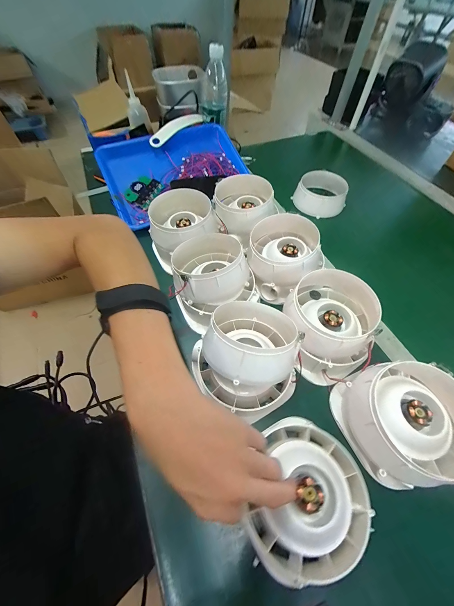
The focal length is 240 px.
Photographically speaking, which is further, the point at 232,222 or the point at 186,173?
the point at 186,173

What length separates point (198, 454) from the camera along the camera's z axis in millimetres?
176

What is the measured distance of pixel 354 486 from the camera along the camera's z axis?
261mm

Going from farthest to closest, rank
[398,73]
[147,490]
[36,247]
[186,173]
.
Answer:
[398,73], [186,173], [147,490], [36,247]

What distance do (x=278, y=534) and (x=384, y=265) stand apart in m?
1.077

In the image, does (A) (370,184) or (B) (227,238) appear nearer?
(B) (227,238)

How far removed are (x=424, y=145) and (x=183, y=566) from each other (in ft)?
4.102

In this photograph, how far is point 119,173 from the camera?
631 millimetres

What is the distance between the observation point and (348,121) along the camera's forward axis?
82.6 cm

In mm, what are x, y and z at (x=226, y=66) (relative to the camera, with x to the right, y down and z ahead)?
(-2, -583, 593)

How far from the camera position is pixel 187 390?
0.186m

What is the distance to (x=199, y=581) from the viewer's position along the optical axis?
0.253 m

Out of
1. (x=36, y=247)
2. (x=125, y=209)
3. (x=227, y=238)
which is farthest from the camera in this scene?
(x=125, y=209)

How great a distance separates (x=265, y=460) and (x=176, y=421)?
0.093 m

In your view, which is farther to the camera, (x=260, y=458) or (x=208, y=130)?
(x=208, y=130)

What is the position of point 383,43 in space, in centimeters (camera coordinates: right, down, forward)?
(42.9, -71.0, 65.9)

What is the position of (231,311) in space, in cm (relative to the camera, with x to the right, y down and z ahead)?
(0.6, 1.3, 36.2)

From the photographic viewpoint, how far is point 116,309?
0.215m

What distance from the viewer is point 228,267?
347 mm

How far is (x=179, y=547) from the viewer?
26.9cm

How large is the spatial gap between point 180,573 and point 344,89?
119.6 centimetres

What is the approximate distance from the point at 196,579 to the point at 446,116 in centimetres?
123.5

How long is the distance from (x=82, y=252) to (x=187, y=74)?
2.541 feet
